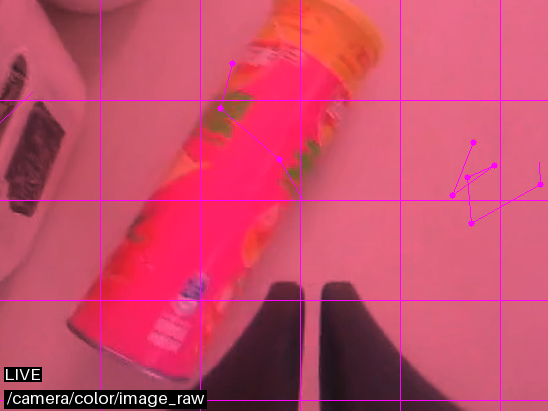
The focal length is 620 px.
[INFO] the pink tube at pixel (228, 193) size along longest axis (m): 0.19
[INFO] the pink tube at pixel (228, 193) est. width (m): 0.06
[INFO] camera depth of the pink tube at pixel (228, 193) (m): 0.28
